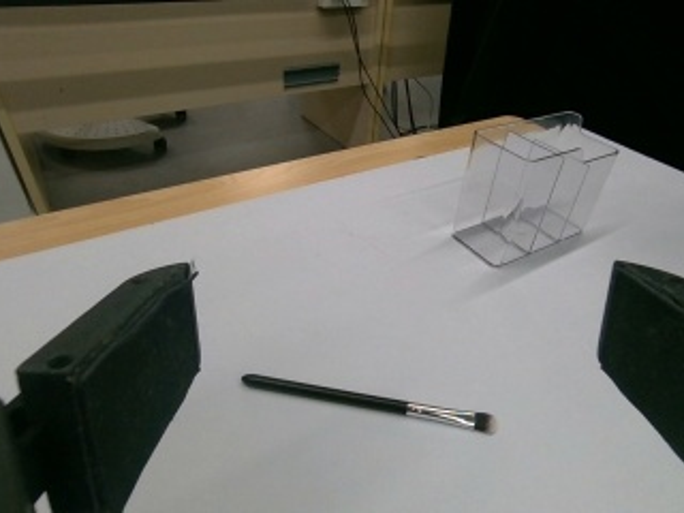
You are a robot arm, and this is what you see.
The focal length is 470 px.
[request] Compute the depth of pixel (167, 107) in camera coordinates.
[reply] 141.0 cm
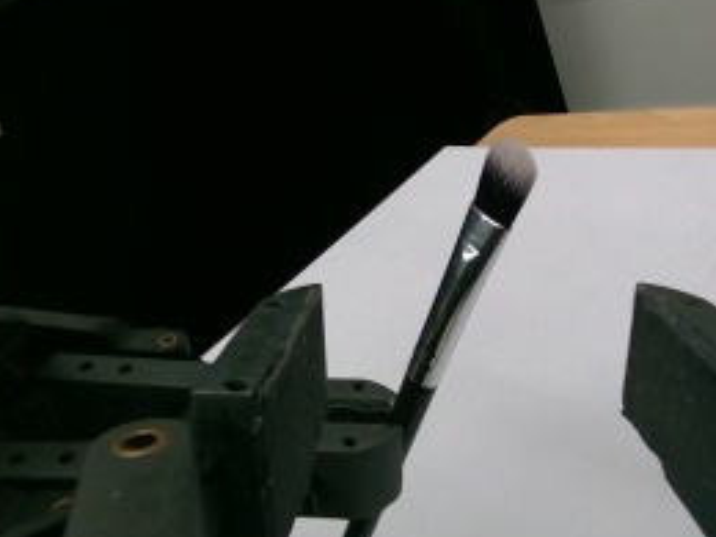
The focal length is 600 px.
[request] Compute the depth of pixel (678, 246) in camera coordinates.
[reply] 35.2 cm
